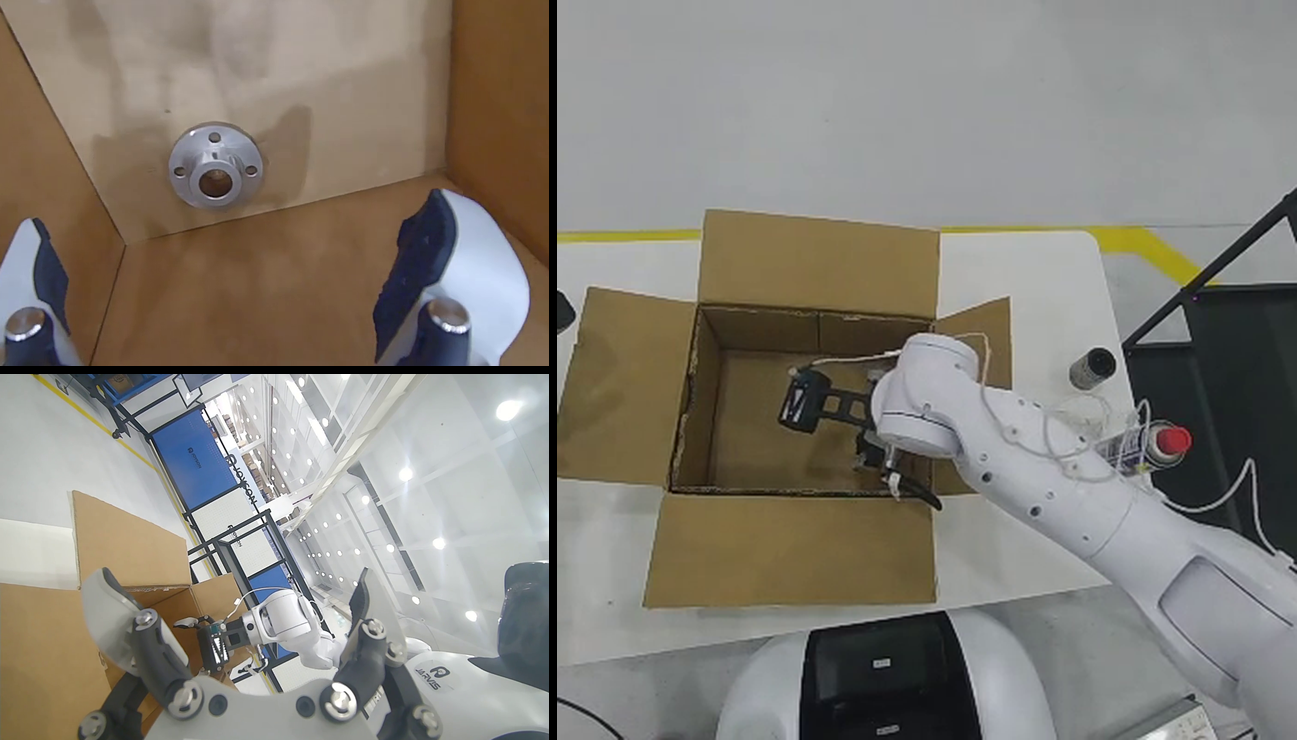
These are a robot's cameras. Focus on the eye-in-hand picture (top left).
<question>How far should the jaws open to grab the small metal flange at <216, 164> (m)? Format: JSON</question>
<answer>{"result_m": 0.056}</answer>
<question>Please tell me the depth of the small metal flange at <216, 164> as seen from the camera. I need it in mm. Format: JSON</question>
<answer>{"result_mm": 204}</answer>
